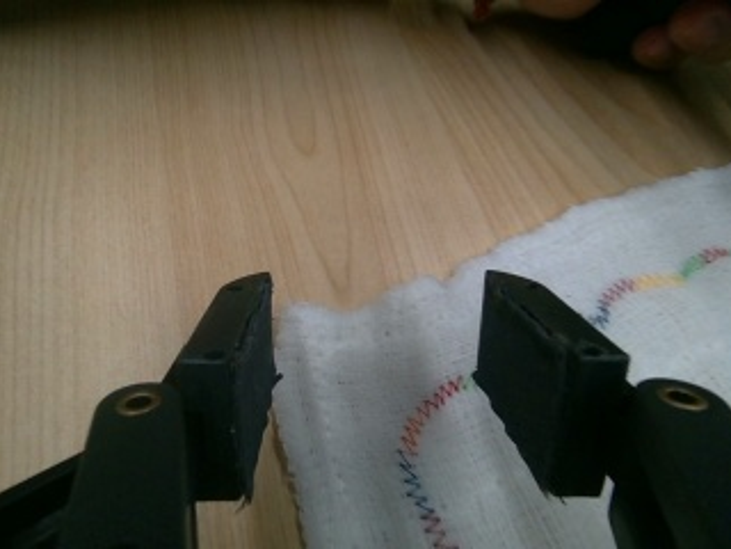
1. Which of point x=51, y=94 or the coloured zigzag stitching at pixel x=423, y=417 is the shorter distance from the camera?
Of point x=51, y=94 and the coloured zigzag stitching at pixel x=423, y=417, the camera is closer to the coloured zigzag stitching at pixel x=423, y=417.
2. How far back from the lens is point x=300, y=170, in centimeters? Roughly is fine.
Point x=300, y=170 lies at roughly 15 cm from the camera.
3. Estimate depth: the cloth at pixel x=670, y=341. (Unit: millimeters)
Relative to the camera, the cloth at pixel x=670, y=341 sits at a depth of 143 mm.
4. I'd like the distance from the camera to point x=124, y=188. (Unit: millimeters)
Point x=124, y=188 appears at a camera distance of 137 mm.
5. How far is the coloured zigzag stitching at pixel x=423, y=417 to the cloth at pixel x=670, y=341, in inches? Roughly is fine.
As the crow flies, the coloured zigzag stitching at pixel x=423, y=417 to the cloth at pixel x=670, y=341 is 3 in.
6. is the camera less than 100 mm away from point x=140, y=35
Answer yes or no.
No
